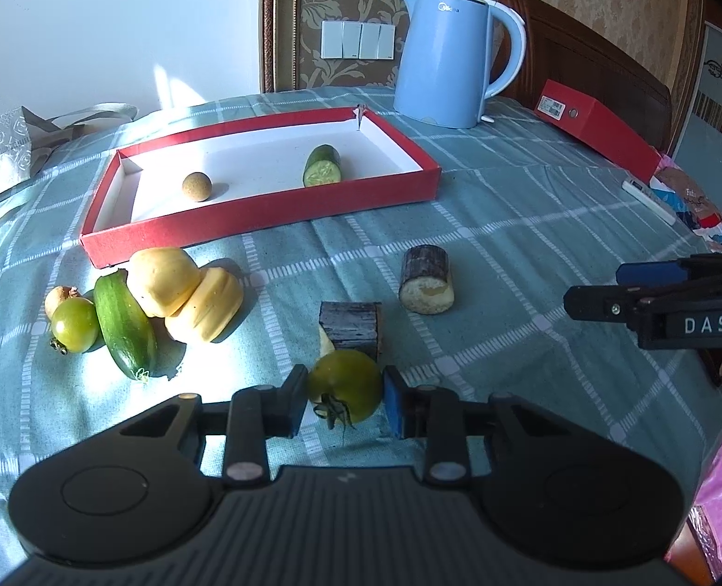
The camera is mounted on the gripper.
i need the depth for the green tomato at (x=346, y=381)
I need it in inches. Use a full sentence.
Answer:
Relative to the camera, the green tomato at (x=346, y=381) sits at a depth of 5.4 in.
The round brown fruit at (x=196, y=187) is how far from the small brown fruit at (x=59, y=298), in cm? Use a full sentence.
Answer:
As the crow flies, the small brown fruit at (x=59, y=298) to the round brown fruit at (x=196, y=187) is 15.2 cm.
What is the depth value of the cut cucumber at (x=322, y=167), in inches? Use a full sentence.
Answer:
The depth of the cut cucumber at (x=322, y=167) is 11.2 in.
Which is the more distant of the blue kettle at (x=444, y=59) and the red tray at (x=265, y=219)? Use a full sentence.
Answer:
Comparing the red tray at (x=265, y=219) and the blue kettle at (x=444, y=59), the more distant object is the blue kettle.
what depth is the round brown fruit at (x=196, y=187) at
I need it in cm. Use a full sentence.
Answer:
The round brown fruit at (x=196, y=187) sits 26.7 cm from the camera.
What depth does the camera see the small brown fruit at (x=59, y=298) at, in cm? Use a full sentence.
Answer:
The small brown fruit at (x=59, y=298) sits 16.7 cm from the camera.
